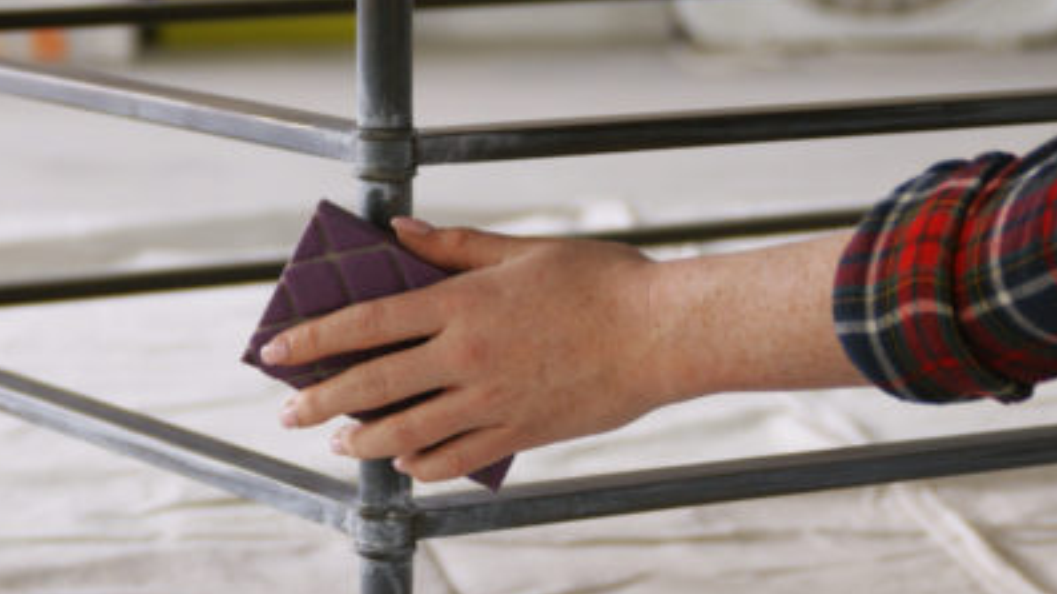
the purple sanding sponge width ... 9 centimetres
real length of the purple sanding sponge ... 14 centimetres
the shirt cuff seen at 919,291 depth ... 152 centimetres
line length the shirt cuff seen at 919,291 to the purple sanding sponge seen at 334,286 ... 27 centimetres
